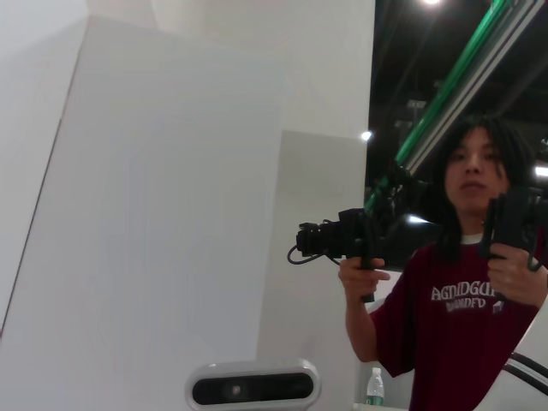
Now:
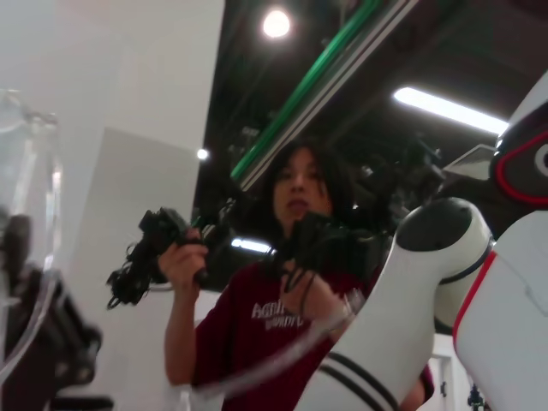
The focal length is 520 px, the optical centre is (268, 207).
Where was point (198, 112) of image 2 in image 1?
[360, 99]
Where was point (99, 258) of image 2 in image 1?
[284, 248]
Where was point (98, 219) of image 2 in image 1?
[279, 213]
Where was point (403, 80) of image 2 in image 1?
out of view
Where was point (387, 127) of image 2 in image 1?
out of view
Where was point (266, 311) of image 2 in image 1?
[445, 293]
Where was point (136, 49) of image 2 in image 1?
[297, 49]
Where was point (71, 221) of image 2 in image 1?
[262, 226]
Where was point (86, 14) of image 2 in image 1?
[250, 26]
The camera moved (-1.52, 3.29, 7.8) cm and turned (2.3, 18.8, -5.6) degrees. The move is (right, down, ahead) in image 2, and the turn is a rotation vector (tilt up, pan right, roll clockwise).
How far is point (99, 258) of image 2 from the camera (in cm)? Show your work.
Same point in image 1: (284, 248)
Lens distortion: small
Corrected for the turn = (284, 248) rotated by (-2.3, -18.8, 5.6) degrees = (103, 264)
Disparity in y = 264 - 258 = 6 px, too small to triangulate
Depth ≈ 178.7 cm
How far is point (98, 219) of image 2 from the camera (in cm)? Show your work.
Same point in image 1: (279, 213)
Lens distortion: small
Corrected for the turn = (279, 213) rotated by (-2.3, -18.8, 5.6) degrees = (102, 227)
Disparity in y = 227 - 219 = 8 px, too small to triangulate
Depth ≈ 182.5 cm
